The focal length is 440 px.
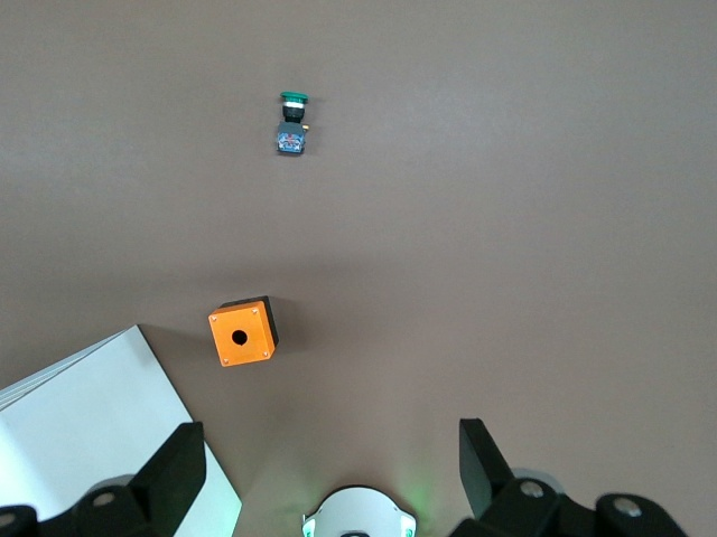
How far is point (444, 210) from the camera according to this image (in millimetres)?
628

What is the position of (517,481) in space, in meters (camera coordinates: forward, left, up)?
(0.106, -0.039, -0.052)

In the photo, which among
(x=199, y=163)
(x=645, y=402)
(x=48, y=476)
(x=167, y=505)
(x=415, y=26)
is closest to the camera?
(x=167, y=505)

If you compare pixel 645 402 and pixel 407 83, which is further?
pixel 645 402

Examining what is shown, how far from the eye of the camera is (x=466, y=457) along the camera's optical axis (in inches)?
5.62

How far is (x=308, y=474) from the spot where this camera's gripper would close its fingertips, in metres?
0.632

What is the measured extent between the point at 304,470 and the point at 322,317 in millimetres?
272

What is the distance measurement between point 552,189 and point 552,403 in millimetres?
337

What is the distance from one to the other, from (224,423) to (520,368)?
1.585ft

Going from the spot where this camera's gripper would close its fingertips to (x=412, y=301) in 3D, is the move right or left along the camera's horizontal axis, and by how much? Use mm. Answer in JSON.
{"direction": "right", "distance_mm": 89}

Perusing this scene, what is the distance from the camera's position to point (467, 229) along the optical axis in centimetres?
63.3

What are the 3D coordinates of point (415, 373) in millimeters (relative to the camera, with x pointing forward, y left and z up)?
(681, -85, -162)

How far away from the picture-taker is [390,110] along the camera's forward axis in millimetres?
601

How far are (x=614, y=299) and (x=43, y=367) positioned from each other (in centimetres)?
89.8

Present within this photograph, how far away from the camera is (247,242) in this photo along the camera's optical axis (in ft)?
2.111

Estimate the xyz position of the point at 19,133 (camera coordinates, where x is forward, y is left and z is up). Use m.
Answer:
(0.616, 0.490, 0.196)

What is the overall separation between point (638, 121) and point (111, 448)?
2.649ft

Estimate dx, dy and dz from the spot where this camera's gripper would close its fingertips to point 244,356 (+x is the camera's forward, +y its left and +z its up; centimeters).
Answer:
(45.1, 15.4, -6.3)

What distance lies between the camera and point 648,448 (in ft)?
2.299

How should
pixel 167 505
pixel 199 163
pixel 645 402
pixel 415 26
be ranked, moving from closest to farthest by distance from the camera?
pixel 167 505, pixel 415 26, pixel 199 163, pixel 645 402

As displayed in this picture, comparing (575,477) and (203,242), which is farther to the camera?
(575,477)

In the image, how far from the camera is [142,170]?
0.625 meters

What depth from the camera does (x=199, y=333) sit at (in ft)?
2.213

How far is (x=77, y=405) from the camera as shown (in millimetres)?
492

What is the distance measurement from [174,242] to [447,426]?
1.692ft

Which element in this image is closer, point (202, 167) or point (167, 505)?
point (167, 505)

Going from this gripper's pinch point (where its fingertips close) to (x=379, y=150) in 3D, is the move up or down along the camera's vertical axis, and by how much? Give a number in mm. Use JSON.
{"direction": "up", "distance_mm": 229}
